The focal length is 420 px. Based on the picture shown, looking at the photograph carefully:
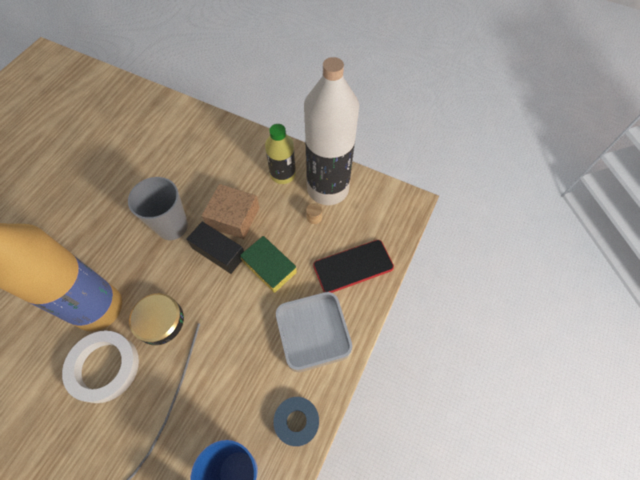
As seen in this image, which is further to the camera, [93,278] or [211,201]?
[211,201]

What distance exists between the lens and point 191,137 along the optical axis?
925 mm

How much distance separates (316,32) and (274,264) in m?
1.89

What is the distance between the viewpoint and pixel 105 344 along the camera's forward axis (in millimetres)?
714

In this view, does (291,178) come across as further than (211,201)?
Yes

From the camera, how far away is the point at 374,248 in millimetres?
797

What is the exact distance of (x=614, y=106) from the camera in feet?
6.63

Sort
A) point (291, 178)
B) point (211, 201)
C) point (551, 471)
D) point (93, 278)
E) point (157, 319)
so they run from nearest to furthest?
point (93, 278) < point (157, 319) < point (211, 201) < point (291, 178) < point (551, 471)

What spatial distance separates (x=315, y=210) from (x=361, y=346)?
0.27m

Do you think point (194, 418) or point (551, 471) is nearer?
point (194, 418)

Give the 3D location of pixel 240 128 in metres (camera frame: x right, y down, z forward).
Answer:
(-0.180, -0.252, 0.938)

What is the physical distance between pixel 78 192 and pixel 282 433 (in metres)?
0.63

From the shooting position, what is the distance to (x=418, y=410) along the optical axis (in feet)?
4.60

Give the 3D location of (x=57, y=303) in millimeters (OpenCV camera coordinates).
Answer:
(-381, 92, 603)

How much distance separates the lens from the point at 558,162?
73.57 inches

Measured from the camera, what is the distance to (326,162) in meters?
0.72

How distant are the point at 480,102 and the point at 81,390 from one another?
201.2 cm

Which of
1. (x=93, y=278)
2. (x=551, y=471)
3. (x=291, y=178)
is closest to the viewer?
(x=93, y=278)

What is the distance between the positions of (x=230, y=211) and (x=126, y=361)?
31.1 cm

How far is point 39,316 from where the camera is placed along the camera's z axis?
0.74 m

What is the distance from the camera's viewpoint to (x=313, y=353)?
2.338 feet

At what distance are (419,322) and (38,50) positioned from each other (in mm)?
1417

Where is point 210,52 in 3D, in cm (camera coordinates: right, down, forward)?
(-57.0, -97.9, 217.0)
